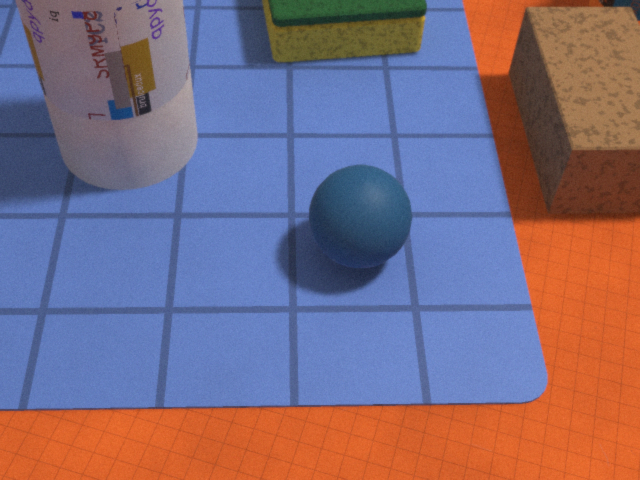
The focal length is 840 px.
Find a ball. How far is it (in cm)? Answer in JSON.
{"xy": [360, 216], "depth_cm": 30.3}
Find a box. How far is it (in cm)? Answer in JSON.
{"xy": [581, 105], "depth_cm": 34.0}
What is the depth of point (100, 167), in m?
0.345
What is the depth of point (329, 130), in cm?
38.1
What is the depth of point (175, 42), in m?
0.317
